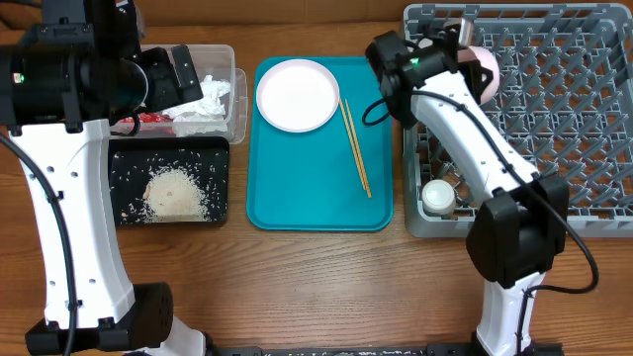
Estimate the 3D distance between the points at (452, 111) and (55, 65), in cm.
41.1
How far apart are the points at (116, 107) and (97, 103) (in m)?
0.087
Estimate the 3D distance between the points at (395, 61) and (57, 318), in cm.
46.9
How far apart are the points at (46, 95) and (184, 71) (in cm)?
20.8
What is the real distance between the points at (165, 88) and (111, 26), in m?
0.103
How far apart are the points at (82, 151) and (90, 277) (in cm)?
10.6
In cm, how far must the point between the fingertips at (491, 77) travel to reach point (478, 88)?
3.8
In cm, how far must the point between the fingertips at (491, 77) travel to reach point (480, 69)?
9.2
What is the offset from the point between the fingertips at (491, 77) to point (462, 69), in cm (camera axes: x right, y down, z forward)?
-7.3, 0.5, -7.8
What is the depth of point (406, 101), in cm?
60.4
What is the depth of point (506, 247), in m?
0.486
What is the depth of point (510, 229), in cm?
47.4
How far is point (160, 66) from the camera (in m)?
0.522
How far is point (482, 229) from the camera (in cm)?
49.9
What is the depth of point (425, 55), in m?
0.586
